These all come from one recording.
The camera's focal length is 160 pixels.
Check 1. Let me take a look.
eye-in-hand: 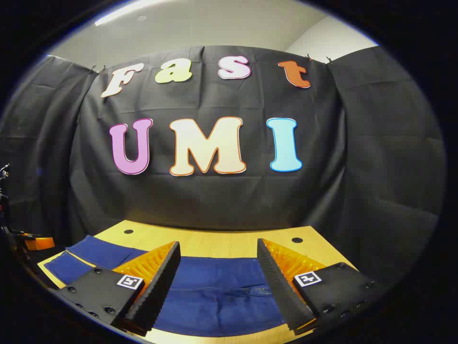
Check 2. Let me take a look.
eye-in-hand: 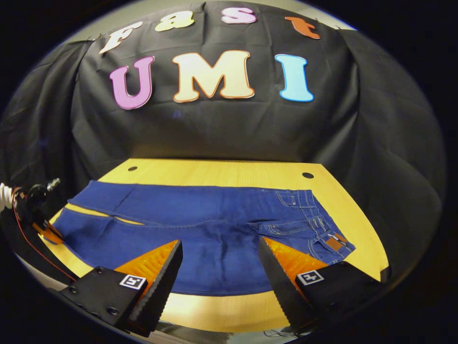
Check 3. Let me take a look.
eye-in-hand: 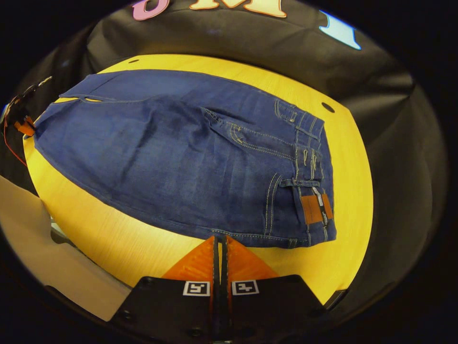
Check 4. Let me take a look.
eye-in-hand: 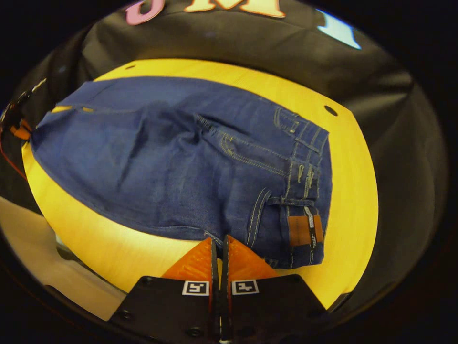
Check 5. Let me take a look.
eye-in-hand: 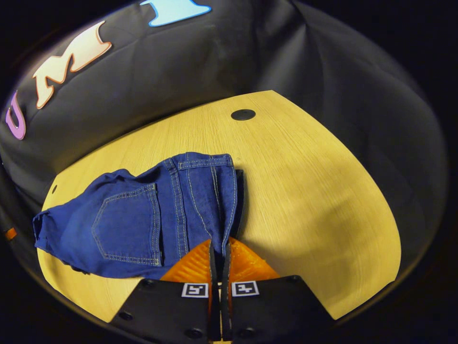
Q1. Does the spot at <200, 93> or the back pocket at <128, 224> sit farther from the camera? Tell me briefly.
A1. The spot at <200, 93> is farther.

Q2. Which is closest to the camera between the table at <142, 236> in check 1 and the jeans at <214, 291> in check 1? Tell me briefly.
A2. The jeans, it seems.

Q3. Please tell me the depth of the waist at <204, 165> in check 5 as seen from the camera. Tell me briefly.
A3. Estimated at 19.4 centimeters.

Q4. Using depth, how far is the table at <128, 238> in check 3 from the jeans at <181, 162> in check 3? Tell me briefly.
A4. 12.9 centimeters

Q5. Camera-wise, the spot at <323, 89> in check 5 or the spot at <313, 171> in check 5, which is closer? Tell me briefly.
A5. The closer one is the spot at <313, 171> in check 5.

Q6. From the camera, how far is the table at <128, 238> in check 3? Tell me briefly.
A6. About 13.6 centimeters.

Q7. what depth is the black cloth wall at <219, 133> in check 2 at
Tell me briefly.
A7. Maybe 68.2 centimeters.

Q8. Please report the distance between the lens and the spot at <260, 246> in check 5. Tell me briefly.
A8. Looks like 14.4 centimeters.

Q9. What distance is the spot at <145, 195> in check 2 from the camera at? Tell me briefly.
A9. Roughly 44.3 centimeters.

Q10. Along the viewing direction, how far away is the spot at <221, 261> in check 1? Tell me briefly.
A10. The camera is 43.7 centimeters from the spot at <221, 261> in check 1.

